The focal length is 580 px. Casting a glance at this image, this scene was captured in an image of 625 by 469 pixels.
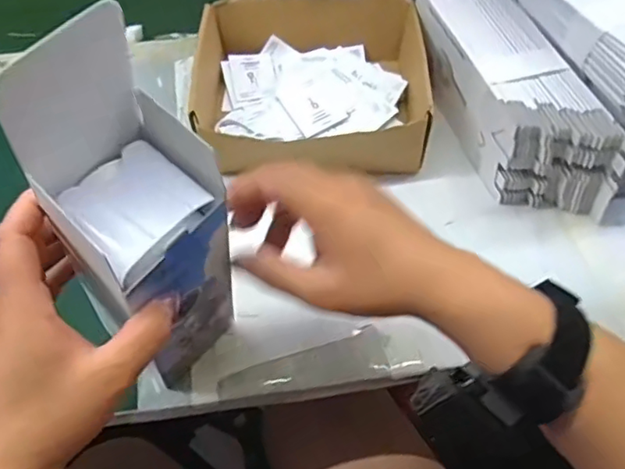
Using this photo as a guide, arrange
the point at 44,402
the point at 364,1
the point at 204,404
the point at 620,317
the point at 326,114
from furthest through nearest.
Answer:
the point at 364,1 > the point at 326,114 > the point at 620,317 > the point at 204,404 > the point at 44,402

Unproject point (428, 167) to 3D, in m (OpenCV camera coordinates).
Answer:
(0.112, -0.065, 0.563)

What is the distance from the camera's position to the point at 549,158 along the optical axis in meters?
0.47

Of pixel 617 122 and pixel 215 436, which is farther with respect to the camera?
pixel 215 436

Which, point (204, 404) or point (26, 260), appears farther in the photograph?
point (204, 404)

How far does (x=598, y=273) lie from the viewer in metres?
0.48

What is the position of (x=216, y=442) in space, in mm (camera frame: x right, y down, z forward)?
(-178, 386, 1069)

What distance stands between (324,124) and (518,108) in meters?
0.18

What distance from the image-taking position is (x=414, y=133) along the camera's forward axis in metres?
0.51

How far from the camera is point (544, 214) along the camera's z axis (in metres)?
0.52

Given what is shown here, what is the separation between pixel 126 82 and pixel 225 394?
23.5cm

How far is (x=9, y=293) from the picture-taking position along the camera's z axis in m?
0.27

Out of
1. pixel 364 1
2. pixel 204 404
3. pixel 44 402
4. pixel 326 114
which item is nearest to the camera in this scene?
pixel 44 402

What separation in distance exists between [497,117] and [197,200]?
0.29 m

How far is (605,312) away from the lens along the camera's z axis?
0.47 meters

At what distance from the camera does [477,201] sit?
20.87 inches

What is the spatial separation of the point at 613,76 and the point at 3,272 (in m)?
0.43

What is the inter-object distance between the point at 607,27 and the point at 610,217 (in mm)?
165

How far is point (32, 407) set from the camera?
0.26 metres

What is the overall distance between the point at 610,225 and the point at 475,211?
116 millimetres

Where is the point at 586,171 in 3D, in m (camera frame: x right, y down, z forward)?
(0.225, -0.052, 0.480)

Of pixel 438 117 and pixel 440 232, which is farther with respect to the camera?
pixel 438 117

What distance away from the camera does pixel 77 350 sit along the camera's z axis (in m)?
0.27
